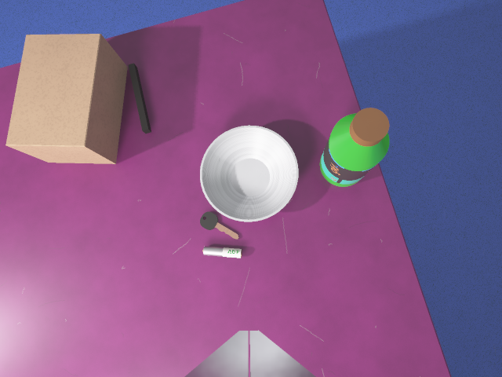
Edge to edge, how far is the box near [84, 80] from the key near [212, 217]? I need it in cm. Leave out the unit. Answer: 13.2
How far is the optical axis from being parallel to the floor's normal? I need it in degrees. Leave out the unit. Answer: 12
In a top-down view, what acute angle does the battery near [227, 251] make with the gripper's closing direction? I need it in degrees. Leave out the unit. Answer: 5
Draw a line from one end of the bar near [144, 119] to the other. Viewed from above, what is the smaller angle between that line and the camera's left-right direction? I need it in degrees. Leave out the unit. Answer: 75
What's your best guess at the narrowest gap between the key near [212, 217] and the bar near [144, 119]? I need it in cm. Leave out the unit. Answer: 12.8
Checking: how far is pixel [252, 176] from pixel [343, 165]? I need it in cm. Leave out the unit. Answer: 12.3
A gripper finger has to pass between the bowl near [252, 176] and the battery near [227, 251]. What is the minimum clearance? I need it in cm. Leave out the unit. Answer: 3.7
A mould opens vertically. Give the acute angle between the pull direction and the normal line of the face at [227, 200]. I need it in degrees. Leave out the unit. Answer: 38
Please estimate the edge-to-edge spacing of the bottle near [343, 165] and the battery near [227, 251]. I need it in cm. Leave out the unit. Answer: 13.0
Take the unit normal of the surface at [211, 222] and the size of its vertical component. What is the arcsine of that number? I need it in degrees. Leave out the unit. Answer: 89
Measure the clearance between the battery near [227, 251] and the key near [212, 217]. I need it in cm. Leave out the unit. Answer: 1.1
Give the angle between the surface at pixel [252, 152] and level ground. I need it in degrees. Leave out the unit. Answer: 37
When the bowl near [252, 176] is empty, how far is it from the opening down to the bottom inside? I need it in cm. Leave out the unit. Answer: 2.5
